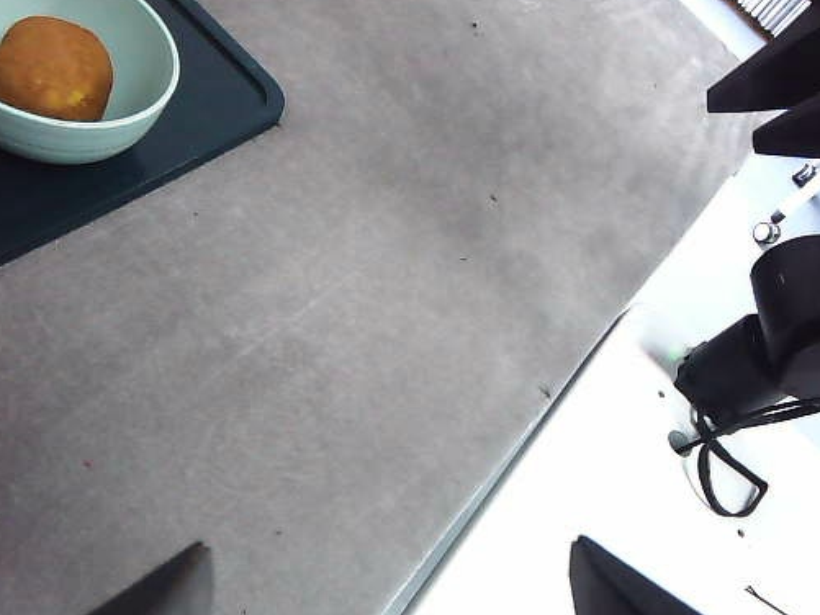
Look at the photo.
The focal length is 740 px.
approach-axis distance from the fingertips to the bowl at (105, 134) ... 10.5 in
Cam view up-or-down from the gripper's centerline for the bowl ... Up
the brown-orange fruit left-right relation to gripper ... Left
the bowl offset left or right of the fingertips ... 5.4 in to the left
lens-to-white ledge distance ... 18.2 in
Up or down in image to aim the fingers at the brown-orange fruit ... Up
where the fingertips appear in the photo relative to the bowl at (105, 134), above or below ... Below
